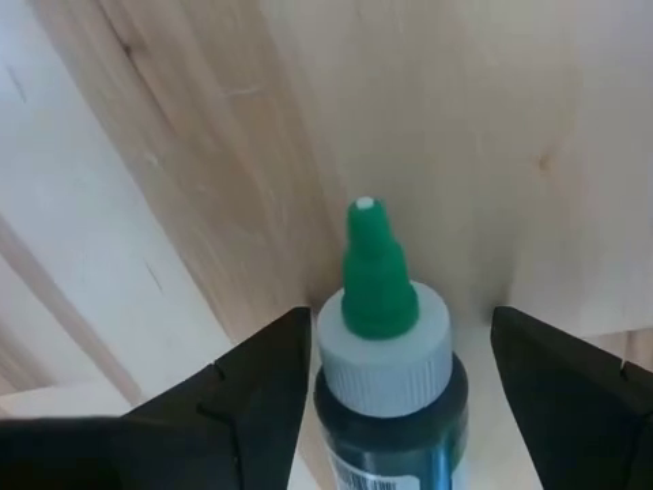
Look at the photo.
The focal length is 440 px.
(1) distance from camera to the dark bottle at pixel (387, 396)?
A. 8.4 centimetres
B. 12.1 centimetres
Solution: A.
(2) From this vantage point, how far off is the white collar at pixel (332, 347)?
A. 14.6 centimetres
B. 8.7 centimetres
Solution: B.
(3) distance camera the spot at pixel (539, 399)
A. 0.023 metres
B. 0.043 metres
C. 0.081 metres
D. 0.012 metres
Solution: C.
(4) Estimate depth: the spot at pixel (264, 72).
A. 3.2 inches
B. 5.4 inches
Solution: A.
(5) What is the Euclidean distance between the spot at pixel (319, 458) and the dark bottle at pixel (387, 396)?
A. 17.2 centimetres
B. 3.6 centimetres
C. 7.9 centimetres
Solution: C.
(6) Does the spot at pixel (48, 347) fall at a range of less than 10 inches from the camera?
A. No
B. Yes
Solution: B.
